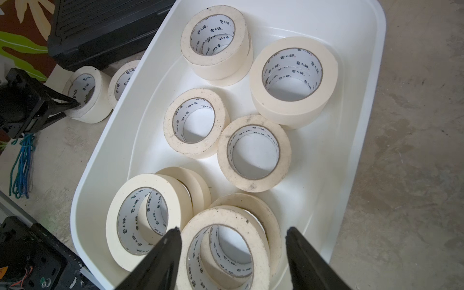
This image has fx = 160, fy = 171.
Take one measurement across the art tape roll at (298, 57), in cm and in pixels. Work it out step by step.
True span ≈ 11.5 cm
Opposite edges: (256, 58), (327, 101)
Apparent span = √((327 - 256)² + (101 - 58)²) = 83 px
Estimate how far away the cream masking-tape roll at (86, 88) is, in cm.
35.6
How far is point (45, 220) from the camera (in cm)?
34.7
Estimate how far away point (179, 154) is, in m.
0.31
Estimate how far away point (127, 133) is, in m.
0.28
